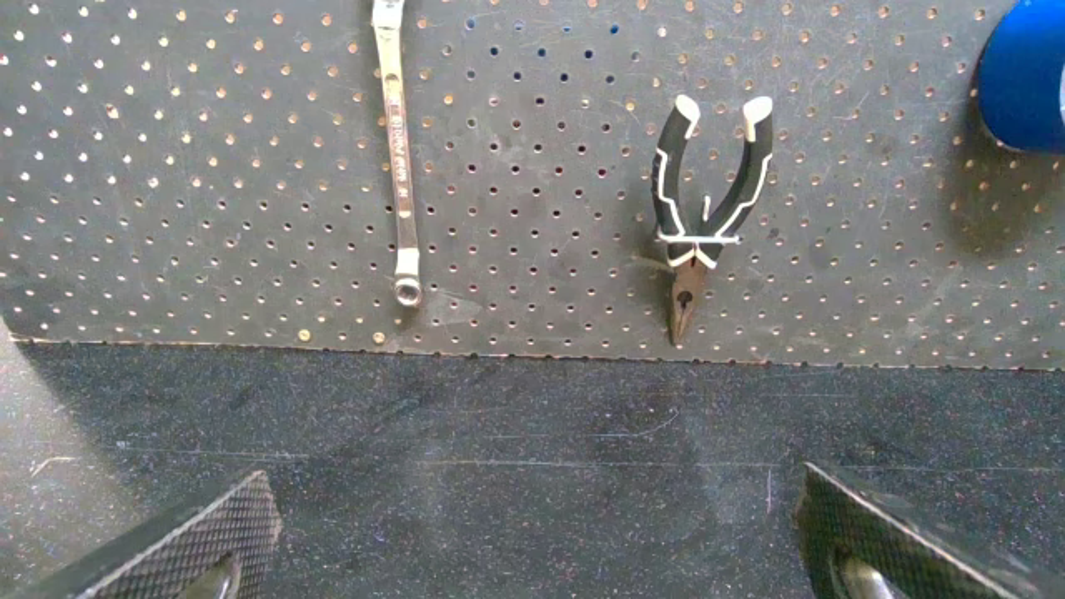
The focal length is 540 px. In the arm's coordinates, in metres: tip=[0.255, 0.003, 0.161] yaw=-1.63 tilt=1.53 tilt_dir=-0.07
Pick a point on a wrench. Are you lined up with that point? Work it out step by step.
Wrench: at (396, 152)
Going straight down, the gripper lands: below the image
Error right in the image ≈ -0.086 m
Error up in the image ≈ 0.242 m
Image right, in the arm's axes = (cos(yaw), sin(yaw)) = (cos(-1.63), sin(-1.63)) = (-0.059, -0.998)
Image up, in the arm's axes = (-sin(yaw), cos(yaw)) = (0.998, -0.059)
Move = error right × image right + error up × image up = -0.086 × (-0.059, -0.998) + 0.242 × (0.998, -0.059) = (0.247, 0.072) m
Goal = tip + move = (0.255, 0.003) + (0.247, 0.072) = (0.502, 0.075) m
Length of the move = √(0.247² + 0.072²) = 0.257 m
Lined up (within 0.02 m)? 0.257 ≥ 0.02, so no
